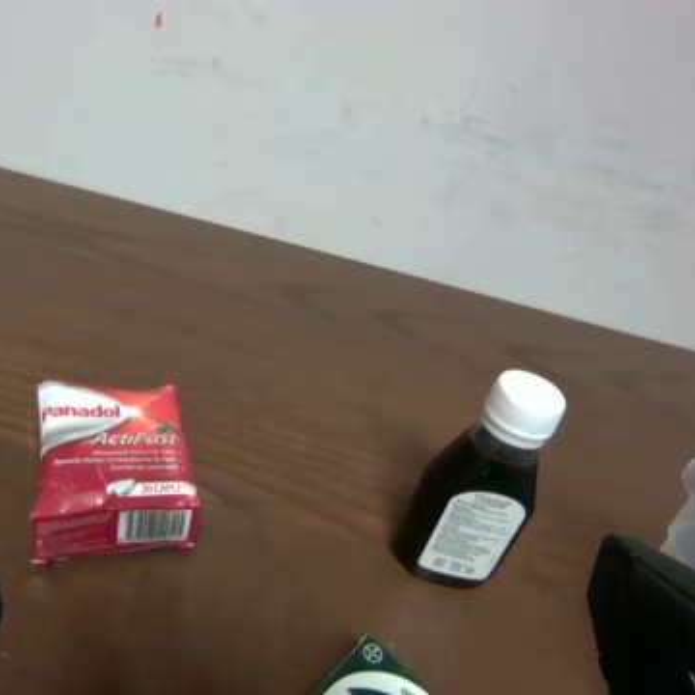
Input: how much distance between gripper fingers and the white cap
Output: Around 7.5 inches.
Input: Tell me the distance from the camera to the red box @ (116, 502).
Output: Around 10.4 inches.
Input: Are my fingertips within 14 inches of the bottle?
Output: Yes.
